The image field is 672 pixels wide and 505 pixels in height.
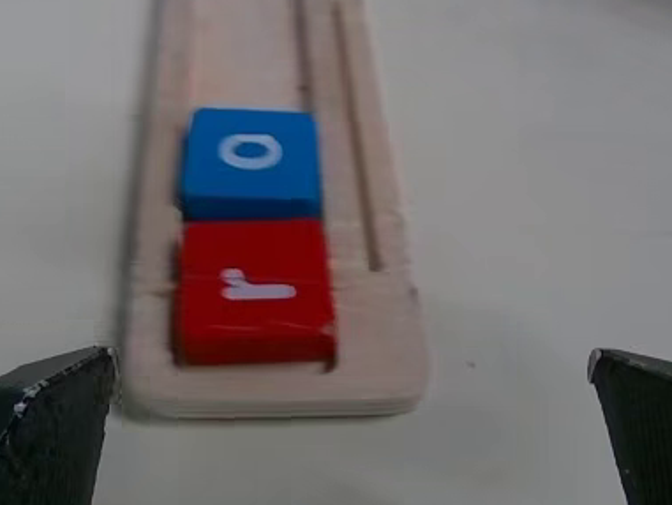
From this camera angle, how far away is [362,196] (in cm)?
16.9

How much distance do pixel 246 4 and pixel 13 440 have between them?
0.183 m

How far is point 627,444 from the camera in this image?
95 millimetres

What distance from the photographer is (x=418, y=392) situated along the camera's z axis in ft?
0.432

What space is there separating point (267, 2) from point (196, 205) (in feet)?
0.323

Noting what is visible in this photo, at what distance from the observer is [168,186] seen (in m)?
0.161

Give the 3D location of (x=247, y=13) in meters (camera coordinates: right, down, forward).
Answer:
(-0.027, -0.073, 0.219)

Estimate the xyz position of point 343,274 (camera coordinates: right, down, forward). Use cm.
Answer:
(0.1, 0.5, 15.0)

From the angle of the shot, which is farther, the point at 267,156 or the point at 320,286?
the point at 267,156

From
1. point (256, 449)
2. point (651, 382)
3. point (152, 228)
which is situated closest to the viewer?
point (651, 382)

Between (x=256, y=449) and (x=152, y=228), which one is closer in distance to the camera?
(x=256, y=449)

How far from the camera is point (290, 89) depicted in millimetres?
198

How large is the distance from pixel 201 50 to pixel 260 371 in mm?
111

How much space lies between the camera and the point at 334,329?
13.4 cm

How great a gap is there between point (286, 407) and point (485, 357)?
44 mm

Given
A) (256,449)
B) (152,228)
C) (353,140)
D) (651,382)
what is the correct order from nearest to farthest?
(651,382) → (256,449) → (152,228) → (353,140)

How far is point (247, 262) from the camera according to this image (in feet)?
0.464

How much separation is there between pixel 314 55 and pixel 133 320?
0.104 meters

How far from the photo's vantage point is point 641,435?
3.58 inches

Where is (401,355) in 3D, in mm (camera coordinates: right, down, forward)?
(13, 20, 137)

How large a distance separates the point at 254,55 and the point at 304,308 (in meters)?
0.099

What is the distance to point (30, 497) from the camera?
0.068 m
